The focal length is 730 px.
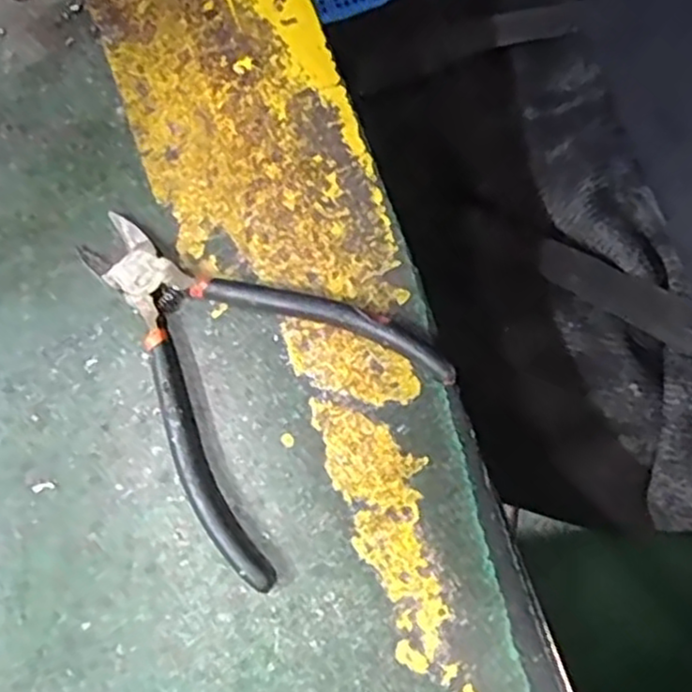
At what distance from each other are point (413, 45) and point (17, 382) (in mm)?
331

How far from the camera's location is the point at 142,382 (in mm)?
284

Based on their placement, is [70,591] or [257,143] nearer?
[70,591]

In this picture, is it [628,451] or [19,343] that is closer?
[19,343]

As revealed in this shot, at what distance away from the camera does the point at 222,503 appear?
0.27 m

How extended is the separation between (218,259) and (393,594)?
0.481 feet

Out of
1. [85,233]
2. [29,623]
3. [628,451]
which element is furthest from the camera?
[628,451]

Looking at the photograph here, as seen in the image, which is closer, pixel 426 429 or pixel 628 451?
pixel 426 429

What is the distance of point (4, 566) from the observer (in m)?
0.27

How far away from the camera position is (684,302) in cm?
35.0

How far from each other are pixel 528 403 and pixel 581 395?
2.7cm

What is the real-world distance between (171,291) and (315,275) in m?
0.06

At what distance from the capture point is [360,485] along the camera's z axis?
0.28m

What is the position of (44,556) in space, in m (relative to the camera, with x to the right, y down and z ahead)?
(-0.110, 0.077, 0.269)

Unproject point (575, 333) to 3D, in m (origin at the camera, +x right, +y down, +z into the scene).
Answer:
(0.111, -0.006, 0.356)

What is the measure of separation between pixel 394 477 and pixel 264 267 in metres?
0.10

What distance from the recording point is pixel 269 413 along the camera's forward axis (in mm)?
285

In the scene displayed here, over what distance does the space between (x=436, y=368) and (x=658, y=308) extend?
0.463 feet

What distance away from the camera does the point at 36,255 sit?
29.1cm

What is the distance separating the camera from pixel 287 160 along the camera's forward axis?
304 mm

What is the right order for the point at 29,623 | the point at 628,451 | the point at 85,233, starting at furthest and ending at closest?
the point at 628,451
the point at 85,233
the point at 29,623

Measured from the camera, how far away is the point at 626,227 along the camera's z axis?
365mm

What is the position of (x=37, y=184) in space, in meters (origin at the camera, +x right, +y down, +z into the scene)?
(-0.124, -0.065, 0.296)
